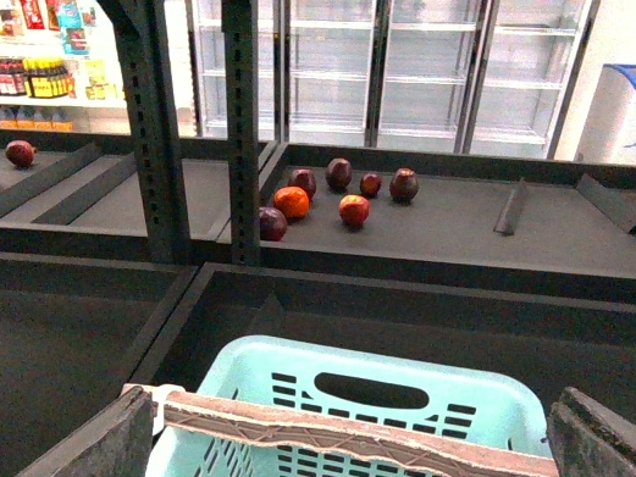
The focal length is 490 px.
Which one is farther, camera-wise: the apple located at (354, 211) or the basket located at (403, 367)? The apple
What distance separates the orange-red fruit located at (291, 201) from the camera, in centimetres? Approx. 121.2 cm
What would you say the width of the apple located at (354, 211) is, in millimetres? Approx. 75 mm
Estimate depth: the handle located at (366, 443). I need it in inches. Approx. 10.2 in
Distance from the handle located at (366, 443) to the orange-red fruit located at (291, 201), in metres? Approx. 1.006 m
